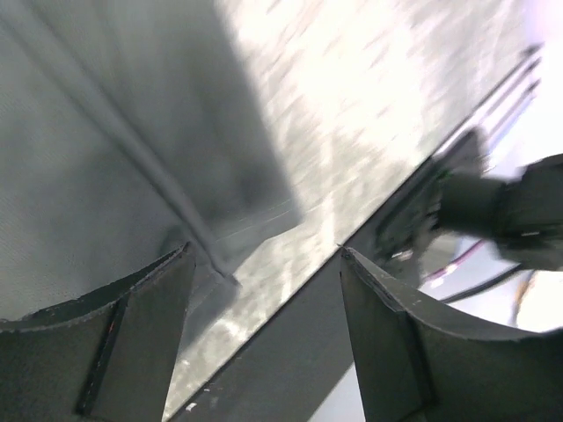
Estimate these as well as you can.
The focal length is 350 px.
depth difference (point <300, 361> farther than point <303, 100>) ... 5.0 centimeters
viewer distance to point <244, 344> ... 24.2 centimeters
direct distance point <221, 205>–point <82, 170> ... 7.6 centimeters
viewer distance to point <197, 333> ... 21.4 centimeters
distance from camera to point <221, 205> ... 20.6 centimeters
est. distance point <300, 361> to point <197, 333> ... 10.4 centimeters
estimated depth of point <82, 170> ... 15.6 centimeters
